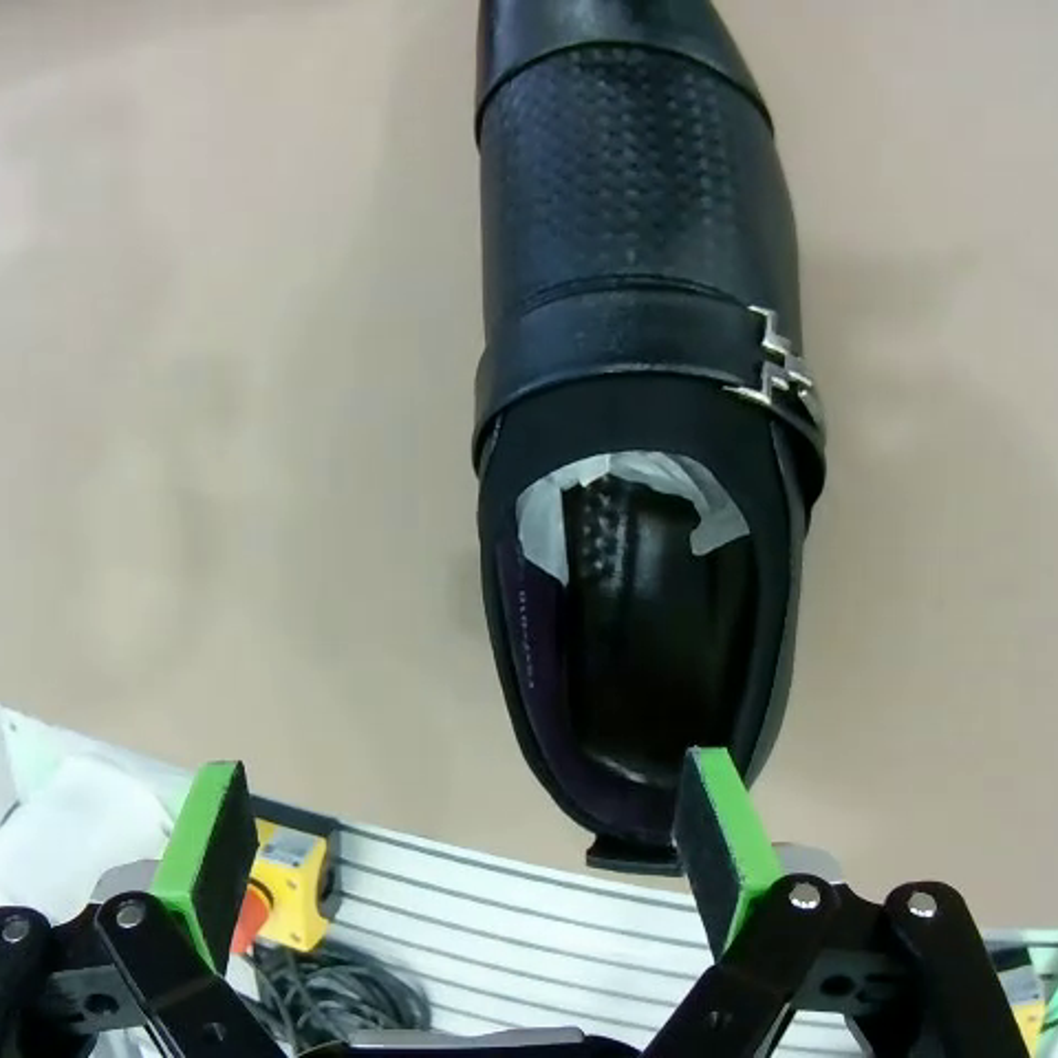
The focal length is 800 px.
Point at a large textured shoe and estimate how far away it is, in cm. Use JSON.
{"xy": [653, 461], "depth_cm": 16.5}
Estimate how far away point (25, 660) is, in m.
0.370
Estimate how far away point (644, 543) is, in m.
0.179
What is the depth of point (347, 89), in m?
0.241
